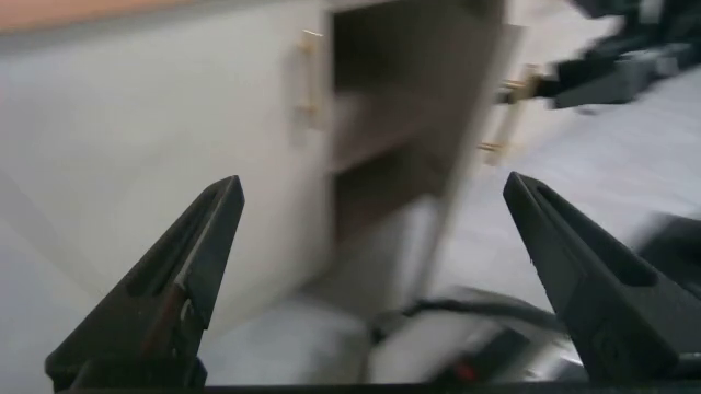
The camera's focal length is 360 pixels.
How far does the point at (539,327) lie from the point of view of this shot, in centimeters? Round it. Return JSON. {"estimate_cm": 69}
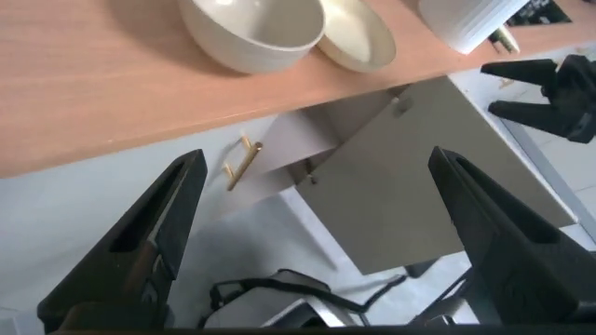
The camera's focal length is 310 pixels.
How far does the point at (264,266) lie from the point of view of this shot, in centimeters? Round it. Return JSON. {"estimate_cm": 100}
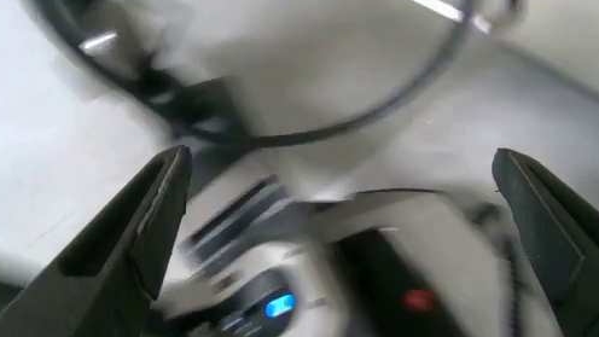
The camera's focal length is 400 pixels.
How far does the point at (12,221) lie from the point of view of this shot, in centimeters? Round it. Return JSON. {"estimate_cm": 76}
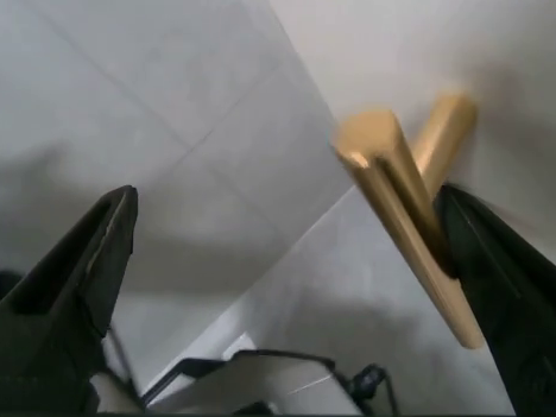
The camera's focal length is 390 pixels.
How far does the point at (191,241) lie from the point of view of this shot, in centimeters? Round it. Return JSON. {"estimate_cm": 77}
